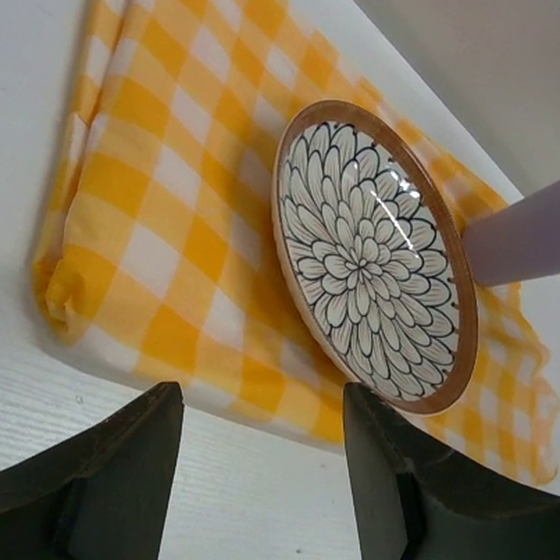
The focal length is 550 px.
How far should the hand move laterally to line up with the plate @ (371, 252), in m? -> 0.062 right
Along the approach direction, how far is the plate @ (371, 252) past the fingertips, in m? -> 0.199
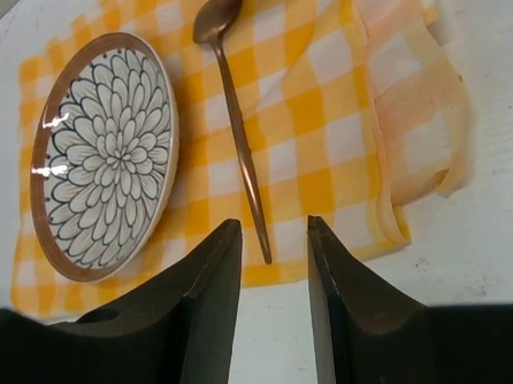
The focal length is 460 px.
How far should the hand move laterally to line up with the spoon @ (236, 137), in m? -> 0.030 left
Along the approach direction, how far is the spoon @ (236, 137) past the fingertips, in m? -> 0.135
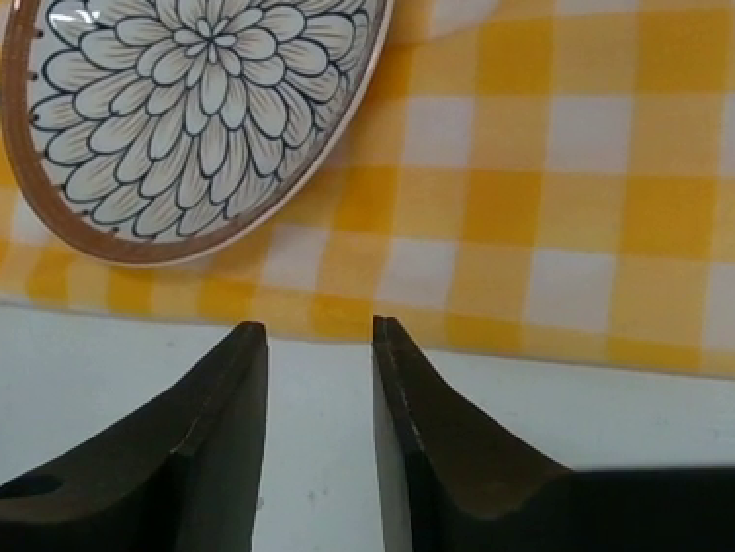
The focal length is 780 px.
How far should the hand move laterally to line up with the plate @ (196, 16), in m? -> 0.060 left
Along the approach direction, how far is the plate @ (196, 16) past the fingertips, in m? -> 0.214
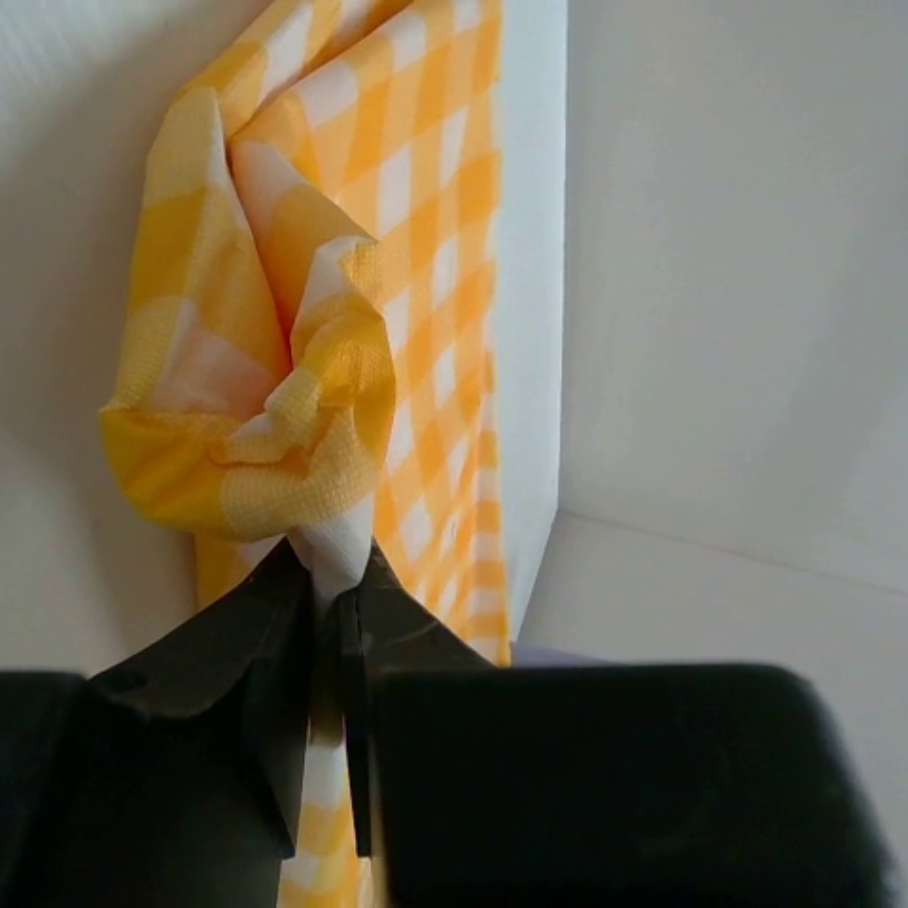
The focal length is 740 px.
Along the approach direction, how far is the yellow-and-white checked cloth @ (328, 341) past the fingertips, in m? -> 0.006
